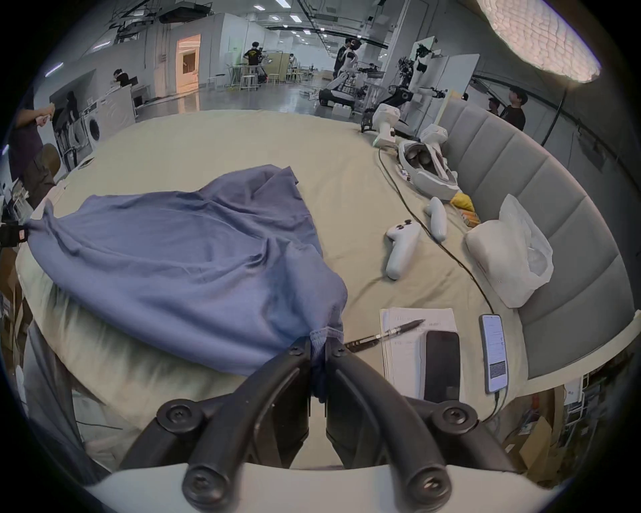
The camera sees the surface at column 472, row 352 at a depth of 9.1 inches.
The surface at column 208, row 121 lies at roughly 22.8 inches from the camera.
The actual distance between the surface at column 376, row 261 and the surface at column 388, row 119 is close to 25.9 inches.
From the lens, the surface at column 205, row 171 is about 14.4 inches away.
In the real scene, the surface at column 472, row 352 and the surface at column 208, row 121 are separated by 43.4 inches, point to point.
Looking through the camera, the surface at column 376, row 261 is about 12.2 inches away.
